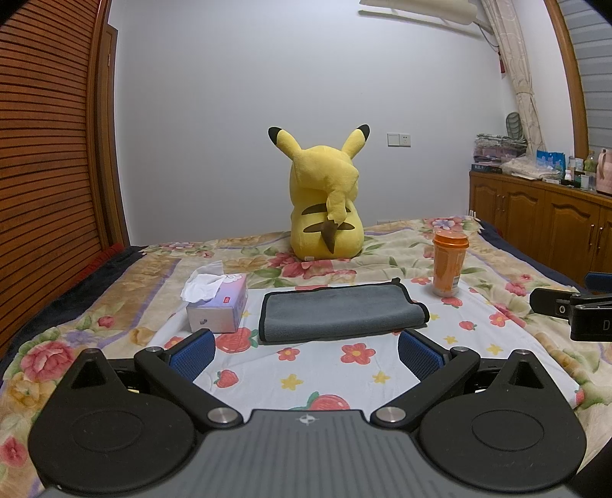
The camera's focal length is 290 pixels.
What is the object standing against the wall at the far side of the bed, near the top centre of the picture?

A yellow plush toy

Is the tissue box at pixel (218,307) or the orange cup at pixel (450,264) the nearer one?

tissue box

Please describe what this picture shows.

A robotic gripper faces a floral-covered bed holding a grey cloth, a tissue box, an orange cup and a yellow plush toy, with wooden cabinets to the right.

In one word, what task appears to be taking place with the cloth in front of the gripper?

Folding

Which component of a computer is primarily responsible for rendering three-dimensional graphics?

The graphics processing unit

